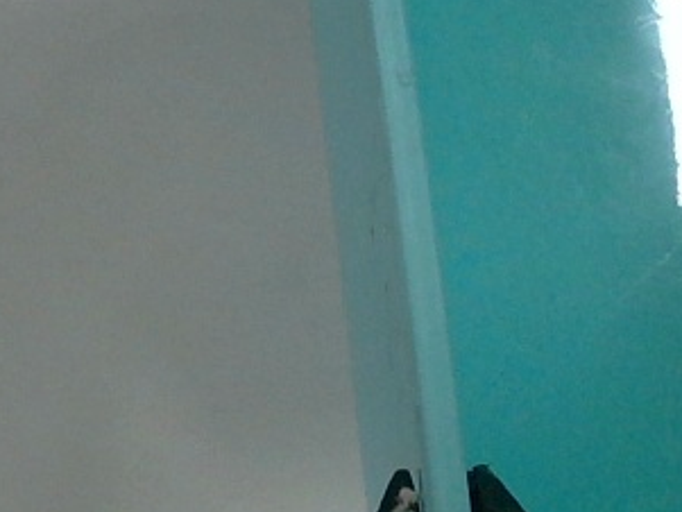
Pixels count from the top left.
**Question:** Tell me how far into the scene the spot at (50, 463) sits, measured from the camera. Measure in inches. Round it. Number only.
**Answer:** 9

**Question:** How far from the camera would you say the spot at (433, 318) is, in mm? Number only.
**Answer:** 89

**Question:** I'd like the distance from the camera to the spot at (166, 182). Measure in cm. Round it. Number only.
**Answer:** 27

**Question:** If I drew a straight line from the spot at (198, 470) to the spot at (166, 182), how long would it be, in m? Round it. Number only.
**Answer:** 0.08

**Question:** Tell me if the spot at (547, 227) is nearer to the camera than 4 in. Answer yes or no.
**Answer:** No

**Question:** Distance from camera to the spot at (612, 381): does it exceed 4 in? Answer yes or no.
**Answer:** Yes

